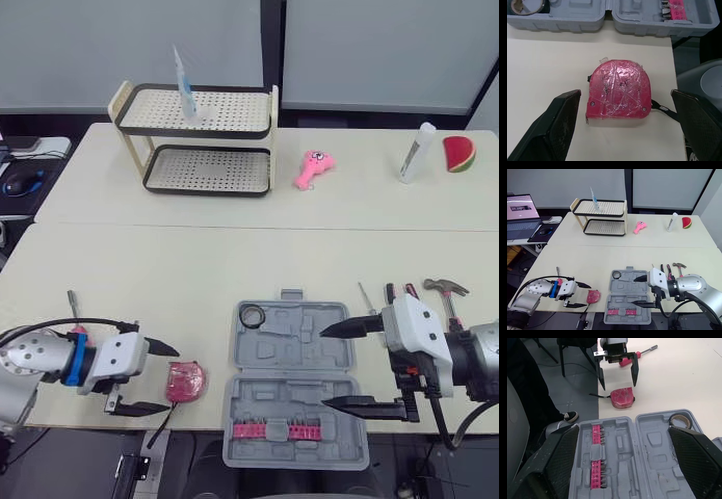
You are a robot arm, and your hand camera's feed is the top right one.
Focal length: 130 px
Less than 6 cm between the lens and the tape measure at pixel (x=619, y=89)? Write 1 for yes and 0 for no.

0

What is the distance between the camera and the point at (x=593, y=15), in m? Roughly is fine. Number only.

0.16

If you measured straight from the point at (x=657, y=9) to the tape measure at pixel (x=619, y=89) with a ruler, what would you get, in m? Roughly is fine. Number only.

0.12

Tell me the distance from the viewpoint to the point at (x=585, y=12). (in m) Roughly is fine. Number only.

0.16

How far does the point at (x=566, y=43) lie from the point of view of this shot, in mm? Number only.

151

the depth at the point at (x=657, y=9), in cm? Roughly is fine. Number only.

17

